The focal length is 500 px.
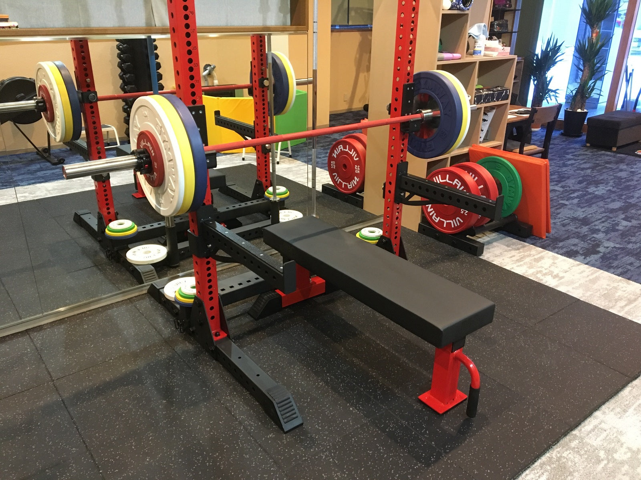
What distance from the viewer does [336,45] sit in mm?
7152

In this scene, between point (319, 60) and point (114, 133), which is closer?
point (114, 133)

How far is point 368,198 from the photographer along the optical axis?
3805 mm

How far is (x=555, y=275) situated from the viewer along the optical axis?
2916 millimetres

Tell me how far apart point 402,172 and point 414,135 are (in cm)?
20

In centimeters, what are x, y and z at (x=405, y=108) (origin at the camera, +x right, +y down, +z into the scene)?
(41, -64, 245)

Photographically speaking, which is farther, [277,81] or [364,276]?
[277,81]

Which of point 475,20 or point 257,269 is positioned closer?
point 257,269

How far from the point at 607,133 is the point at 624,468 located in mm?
5098

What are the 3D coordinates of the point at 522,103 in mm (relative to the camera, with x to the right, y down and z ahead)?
(2977, -2019, 7391)

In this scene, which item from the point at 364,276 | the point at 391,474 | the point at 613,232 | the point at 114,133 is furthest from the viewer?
the point at 613,232

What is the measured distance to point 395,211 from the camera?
8.58 ft

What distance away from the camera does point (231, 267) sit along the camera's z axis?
3.00m

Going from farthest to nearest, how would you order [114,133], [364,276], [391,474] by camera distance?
1. [114,133]
2. [364,276]
3. [391,474]

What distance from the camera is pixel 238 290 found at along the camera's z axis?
2455 mm

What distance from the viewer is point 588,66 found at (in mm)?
6266

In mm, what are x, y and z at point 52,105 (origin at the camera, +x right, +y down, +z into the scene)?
(-1382, -692, 2580)

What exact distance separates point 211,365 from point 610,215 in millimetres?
3297

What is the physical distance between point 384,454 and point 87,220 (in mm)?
2533

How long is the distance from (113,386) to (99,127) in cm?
155

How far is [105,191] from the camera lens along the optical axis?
302 centimetres

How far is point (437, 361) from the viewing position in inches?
71.9

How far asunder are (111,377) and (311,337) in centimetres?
87
